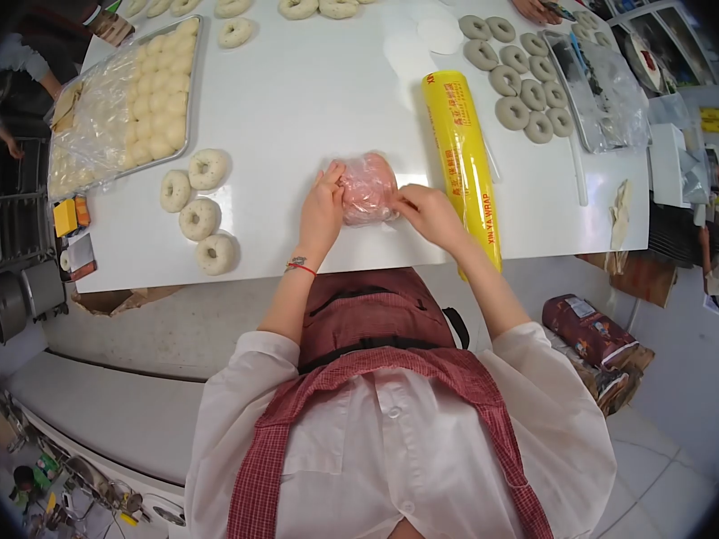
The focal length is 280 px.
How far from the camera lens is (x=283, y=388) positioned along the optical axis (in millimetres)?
297

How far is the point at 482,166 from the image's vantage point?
0.457m

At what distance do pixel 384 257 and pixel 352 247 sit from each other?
0.073m

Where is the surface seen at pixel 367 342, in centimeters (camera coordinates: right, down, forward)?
(1.2, 10.4, 38.6)

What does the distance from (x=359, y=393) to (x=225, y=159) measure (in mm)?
486

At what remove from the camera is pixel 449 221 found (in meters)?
0.372

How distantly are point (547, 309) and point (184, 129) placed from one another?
2.005 m

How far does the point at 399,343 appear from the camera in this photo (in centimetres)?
38.8

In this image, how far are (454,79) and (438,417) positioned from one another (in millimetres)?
530

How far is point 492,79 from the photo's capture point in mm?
477

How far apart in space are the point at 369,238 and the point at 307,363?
285 mm

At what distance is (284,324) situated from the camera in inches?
14.89

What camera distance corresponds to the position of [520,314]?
34.5 centimetres

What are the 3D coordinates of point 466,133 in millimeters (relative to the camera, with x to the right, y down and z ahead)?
(194, -247, 431)

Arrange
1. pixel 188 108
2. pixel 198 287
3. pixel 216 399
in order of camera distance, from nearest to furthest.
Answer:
pixel 216 399 → pixel 188 108 → pixel 198 287

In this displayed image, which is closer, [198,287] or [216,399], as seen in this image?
[216,399]

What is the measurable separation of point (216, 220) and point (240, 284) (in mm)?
880

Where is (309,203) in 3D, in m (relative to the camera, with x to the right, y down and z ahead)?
(-0.080, -0.106, 0.427)

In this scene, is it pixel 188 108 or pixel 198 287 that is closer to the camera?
pixel 188 108

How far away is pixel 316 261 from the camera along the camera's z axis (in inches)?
17.32

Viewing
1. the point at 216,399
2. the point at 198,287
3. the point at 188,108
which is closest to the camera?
the point at 216,399

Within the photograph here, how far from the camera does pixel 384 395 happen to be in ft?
0.779
